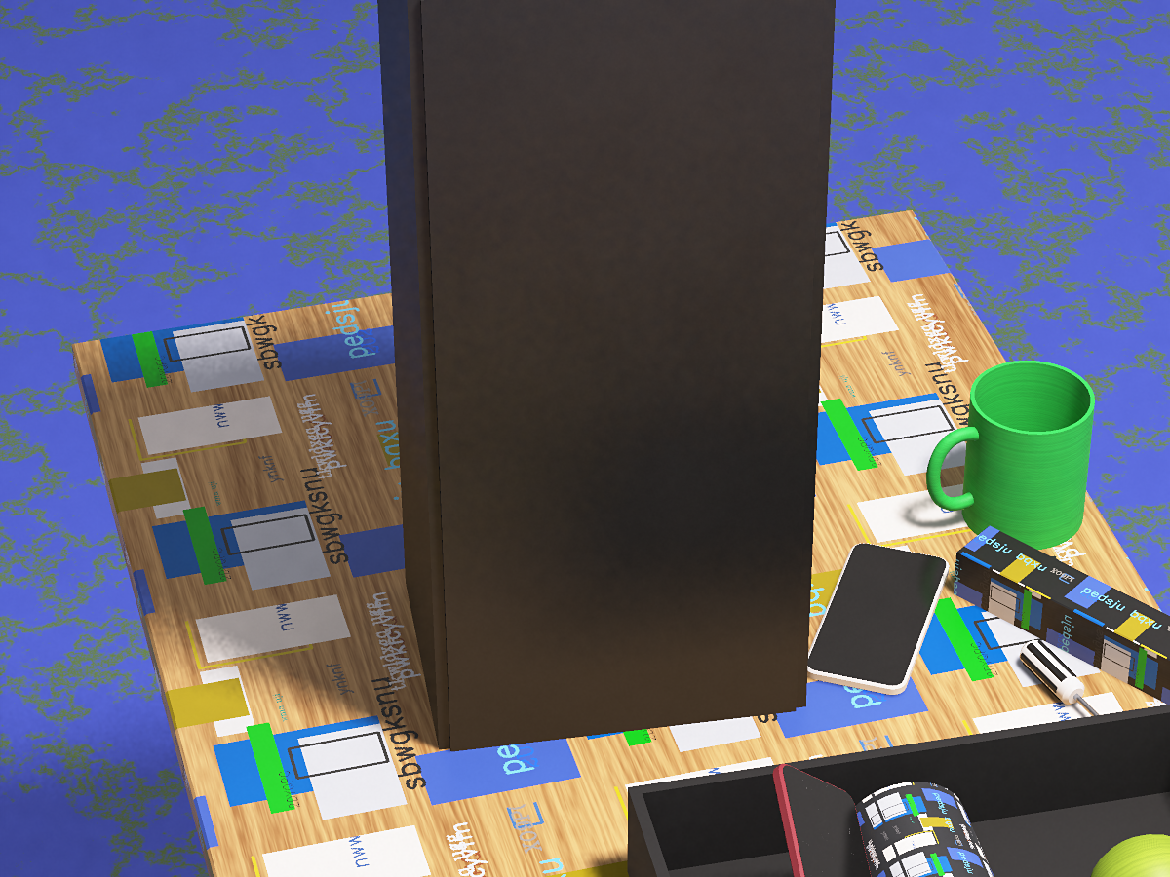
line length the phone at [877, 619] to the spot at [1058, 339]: 1.88m.
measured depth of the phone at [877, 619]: 2.49m.
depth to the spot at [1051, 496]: 2.54m.
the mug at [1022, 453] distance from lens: 2.51m.
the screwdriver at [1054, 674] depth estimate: 2.43m.
